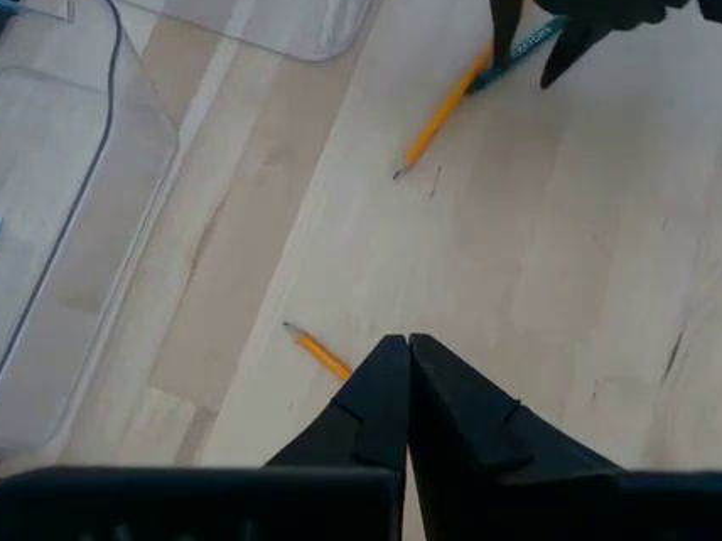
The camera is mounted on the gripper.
### Tell me if point (210, 12) is farther away than point (395, 385). Answer yes or no.
Yes.

### What's the camera's distance to point (518, 145)?
0.345 metres.

### How much distance separates the camera from point (139, 241)?
0.339 metres.

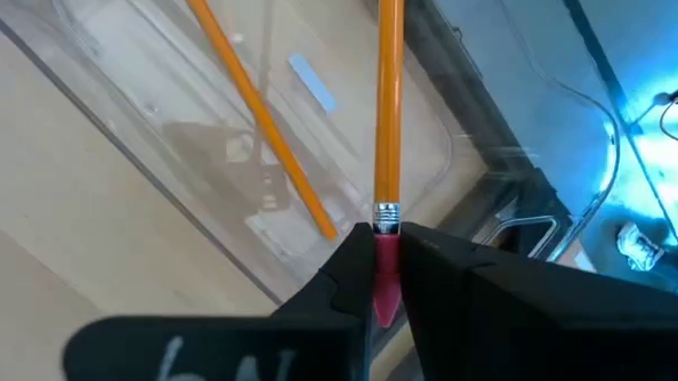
### Tell me if point (333, 55) is farther away than point (70, 138). Answer yes or no.
Yes.

### What's the camera's distance to point (228, 305)?
0.215 metres.

### How much distance separates the camera from point (335, 209)?
0.232 metres.

